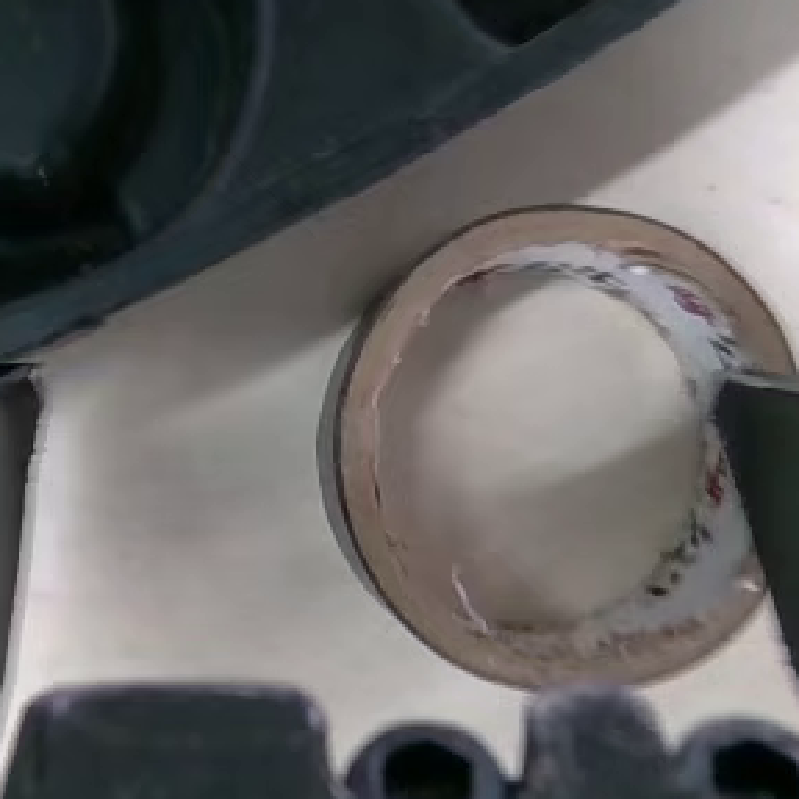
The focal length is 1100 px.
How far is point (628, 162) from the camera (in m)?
0.12
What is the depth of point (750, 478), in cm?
10.0
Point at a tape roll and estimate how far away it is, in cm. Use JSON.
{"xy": [697, 597], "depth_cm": 11.5}
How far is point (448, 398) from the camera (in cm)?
12.1
